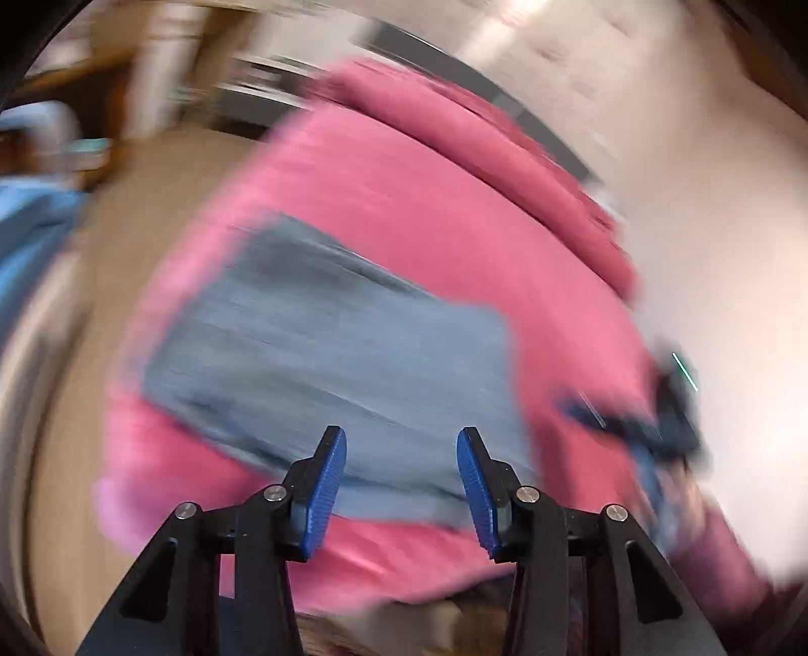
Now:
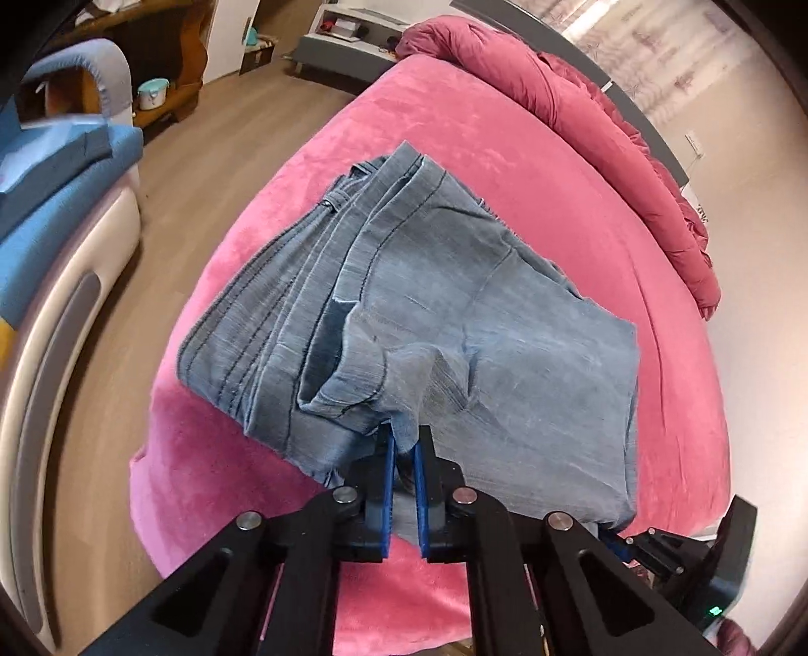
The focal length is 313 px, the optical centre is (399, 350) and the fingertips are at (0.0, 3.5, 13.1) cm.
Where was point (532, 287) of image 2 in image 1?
[390, 301]
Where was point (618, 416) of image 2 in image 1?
[494, 394]
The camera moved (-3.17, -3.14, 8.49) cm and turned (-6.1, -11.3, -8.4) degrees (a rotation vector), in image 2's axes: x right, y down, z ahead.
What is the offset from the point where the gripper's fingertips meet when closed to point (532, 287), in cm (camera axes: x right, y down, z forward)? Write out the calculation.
In image 1: (390, 301)
Lens distortion: too large to triangulate
Depth by eye ≈ 21.7 cm
Right of the camera ≈ 10.0 cm
Down from the camera ≈ -4.8 cm
Offset = (right, down, depth) − fingertips = (10.0, -4.8, 21.7) − (0.0, 3.5, 13.1) = (10.0, -8.3, 8.6) cm
Would the fingertips close on that exact spot? no
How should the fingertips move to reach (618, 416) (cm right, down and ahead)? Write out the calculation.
In image 1: (494, 394)
Lens distortion: too large to triangulate
Depth by eye ≈ 21.4 cm
Right of the camera ≈ 18.6 cm
Down from the camera ≈ 5.6 cm
Offset = (right, down, depth) − fingertips = (18.6, 5.6, 21.4) − (0.0, 3.5, 13.1) = (18.6, 2.1, 8.3) cm
Would the fingertips close on that exact spot? no
